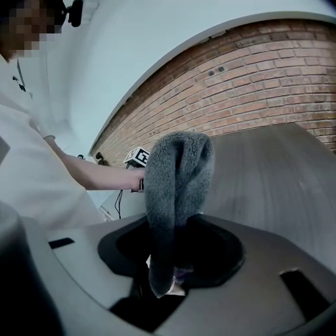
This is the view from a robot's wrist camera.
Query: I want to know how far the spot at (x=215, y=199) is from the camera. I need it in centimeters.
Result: The depth is 28.4 cm.
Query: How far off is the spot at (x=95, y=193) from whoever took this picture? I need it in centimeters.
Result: 132.0 cm or so.
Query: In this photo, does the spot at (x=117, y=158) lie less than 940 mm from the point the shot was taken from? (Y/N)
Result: N
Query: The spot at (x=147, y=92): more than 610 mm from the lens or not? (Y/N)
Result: Y
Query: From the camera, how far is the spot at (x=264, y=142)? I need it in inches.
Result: The camera is 14.3 in from the spot at (x=264, y=142).
